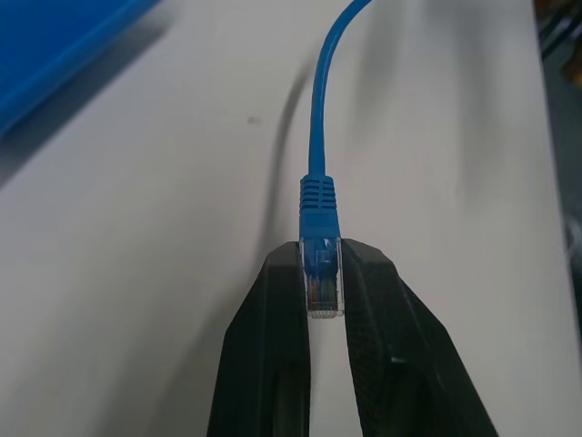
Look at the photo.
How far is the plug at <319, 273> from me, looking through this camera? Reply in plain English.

Around 9.4 cm.

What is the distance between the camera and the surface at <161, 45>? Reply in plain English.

I'd say 16.8 cm.

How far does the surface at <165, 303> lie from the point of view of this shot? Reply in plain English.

Estimated at 11.6 cm.

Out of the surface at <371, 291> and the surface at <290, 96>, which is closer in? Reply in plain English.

The surface at <371, 291> is the nearer one.

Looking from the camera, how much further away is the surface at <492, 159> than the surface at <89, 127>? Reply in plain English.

The surface at <492, 159> is 5.4 cm farther back.

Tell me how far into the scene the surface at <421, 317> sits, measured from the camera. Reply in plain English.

Close to 6.7 cm.

